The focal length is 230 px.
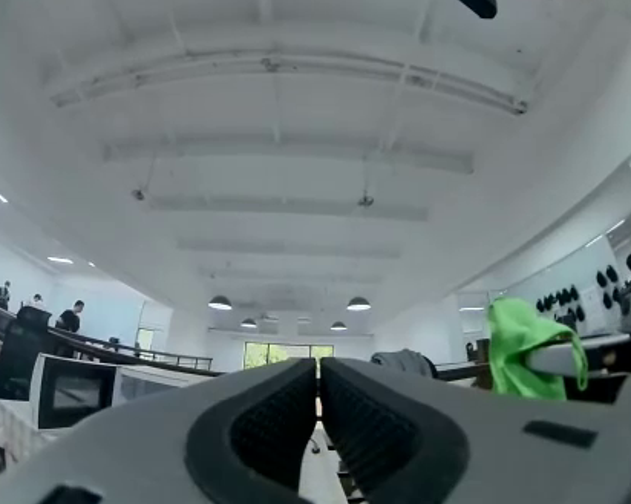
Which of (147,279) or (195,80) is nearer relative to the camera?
(195,80)

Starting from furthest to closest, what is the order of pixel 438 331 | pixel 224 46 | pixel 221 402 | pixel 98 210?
pixel 438 331 → pixel 98 210 → pixel 224 46 → pixel 221 402

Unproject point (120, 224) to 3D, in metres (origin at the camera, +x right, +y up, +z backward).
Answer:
(-3.758, 0.495, -3.618)

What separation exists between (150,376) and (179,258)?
5.336m

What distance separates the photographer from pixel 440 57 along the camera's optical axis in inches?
59.47

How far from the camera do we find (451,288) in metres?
3.727

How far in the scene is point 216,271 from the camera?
5.741m

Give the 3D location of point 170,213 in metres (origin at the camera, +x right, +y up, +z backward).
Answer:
(-2.847, 0.735, -4.041)

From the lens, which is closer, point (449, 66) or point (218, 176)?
point (449, 66)

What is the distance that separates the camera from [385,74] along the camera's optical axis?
1.754 metres

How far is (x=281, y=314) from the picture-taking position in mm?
6997

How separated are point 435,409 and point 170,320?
6566 millimetres

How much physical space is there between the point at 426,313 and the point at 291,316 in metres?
4.017

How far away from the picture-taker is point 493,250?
111.10 inches

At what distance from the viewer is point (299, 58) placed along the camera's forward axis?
5.361 feet

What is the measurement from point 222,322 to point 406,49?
7.464 meters

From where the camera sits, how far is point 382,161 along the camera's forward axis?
2.838 m

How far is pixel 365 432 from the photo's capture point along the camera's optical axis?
72 mm

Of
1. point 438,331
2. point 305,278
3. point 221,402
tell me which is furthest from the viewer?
point 305,278

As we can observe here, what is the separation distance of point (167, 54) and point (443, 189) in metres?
4.056

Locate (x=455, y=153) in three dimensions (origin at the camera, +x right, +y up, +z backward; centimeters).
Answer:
(194.0, 133.7, -273.6)

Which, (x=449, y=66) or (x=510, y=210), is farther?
(x=510, y=210)

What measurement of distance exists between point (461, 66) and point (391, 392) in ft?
8.678
